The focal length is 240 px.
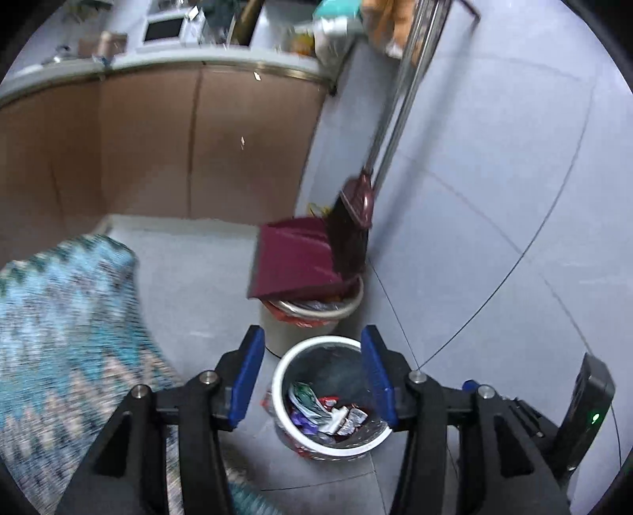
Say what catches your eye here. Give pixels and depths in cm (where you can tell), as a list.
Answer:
- small white-rimmed trash bin (283, 370): 40.6 cm
- maroon dustpan (297, 258): 58.8 cm
- blue zigzag rug (59, 324)

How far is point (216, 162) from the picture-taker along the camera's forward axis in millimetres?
817

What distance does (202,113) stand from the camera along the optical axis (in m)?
0.67

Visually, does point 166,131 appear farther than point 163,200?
No

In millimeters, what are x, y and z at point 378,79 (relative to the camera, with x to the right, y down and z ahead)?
(193, -552, 541)

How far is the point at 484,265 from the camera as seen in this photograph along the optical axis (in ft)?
1.04

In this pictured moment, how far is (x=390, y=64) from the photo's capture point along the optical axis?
50.2 centimetres

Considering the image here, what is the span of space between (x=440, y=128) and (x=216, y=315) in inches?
32.63

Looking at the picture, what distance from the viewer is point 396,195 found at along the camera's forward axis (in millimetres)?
570

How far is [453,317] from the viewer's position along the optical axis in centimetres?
37.2

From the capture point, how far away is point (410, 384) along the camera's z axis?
0.240ft

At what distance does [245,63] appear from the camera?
0.58 meters

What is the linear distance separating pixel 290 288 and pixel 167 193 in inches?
29.78

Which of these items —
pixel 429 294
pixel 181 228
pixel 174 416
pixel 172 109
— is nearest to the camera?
pixel 174 416

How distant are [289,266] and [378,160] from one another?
30.6 centimetres

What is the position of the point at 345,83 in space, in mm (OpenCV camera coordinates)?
(93, -536, 561)

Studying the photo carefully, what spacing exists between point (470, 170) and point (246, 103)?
2.418 ft

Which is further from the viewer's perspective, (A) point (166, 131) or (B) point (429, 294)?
(A) point (166, 131)
